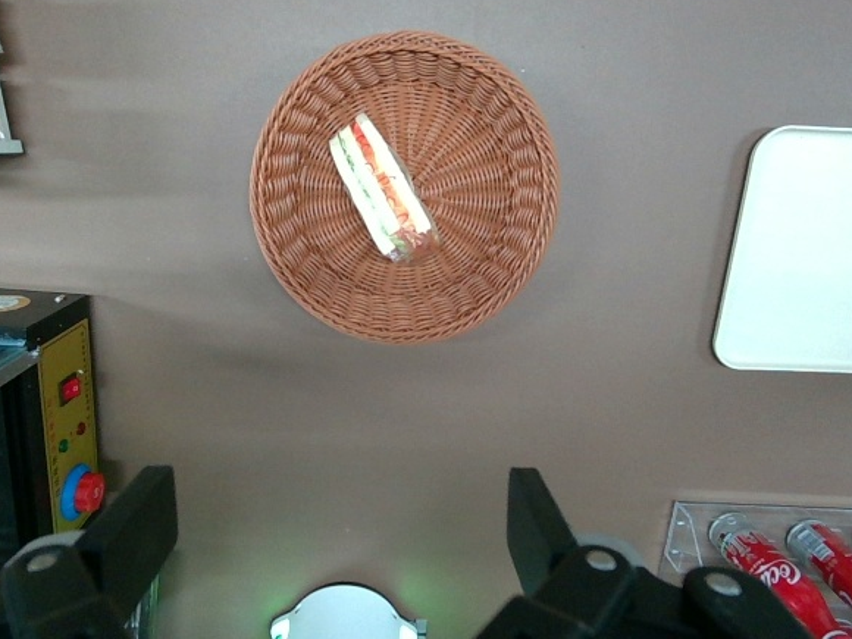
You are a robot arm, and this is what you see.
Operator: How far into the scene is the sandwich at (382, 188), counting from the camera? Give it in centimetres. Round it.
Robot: That's 50 cm.
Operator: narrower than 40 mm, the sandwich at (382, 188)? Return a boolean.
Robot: false
